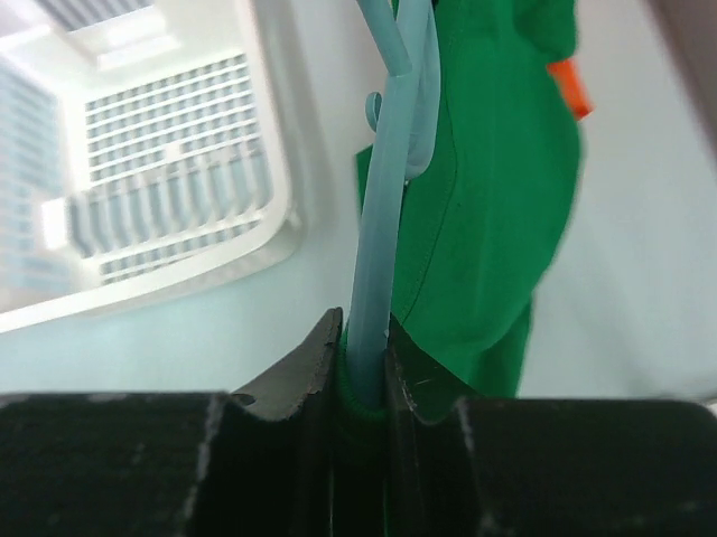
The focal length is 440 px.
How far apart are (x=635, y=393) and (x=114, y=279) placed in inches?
22.29

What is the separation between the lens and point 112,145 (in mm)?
534

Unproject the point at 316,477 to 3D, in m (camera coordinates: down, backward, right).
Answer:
(0.033, -0.071, -0.008)

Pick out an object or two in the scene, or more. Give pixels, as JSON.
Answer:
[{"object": "pale blue plastic hanger", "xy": [381, 224]}]

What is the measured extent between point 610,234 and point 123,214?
0.537 m

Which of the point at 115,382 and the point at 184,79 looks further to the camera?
the point at 184,79

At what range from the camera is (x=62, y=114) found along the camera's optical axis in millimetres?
541

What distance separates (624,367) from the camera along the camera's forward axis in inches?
16.71

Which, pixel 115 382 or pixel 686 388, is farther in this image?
pixel 115 382

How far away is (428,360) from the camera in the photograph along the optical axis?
0.102 metres

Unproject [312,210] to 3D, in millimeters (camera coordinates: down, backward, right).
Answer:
(-69, -497, -58)

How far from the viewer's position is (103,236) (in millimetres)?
501

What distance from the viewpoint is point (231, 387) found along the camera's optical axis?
46.8 centimetres

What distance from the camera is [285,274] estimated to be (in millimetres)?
486

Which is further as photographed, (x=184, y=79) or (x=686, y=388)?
(x=184, y=79)

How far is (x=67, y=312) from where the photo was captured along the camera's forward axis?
35.2 cm

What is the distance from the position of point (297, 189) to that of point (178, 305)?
0.619 feet

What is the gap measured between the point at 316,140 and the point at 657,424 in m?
0.514
